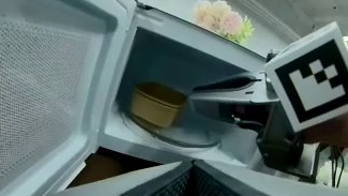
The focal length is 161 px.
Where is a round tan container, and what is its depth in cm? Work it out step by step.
Position in the image: (158, 105)
Opposite edges: (131, 94), (178, 116)
Span in the image = sqrt((178 - 131)**2 + (116 - 94)**2) = 52 px
Actual span ~ 10.7 cm
Depth = focal length * actual span / span in the image = 161 * 10.7 / 52 = 33.1 cm
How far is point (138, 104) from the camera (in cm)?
31.4
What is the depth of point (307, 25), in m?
3.892
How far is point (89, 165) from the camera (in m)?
0.211
